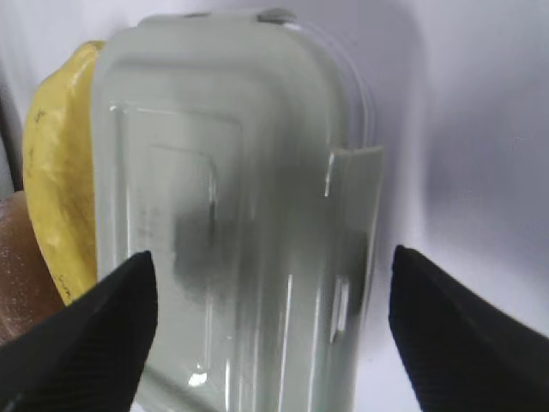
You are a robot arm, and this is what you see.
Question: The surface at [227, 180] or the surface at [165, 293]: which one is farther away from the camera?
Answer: the surface at [165, 293]

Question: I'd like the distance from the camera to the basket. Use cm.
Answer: not found

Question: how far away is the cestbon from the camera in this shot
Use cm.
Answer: not in frame

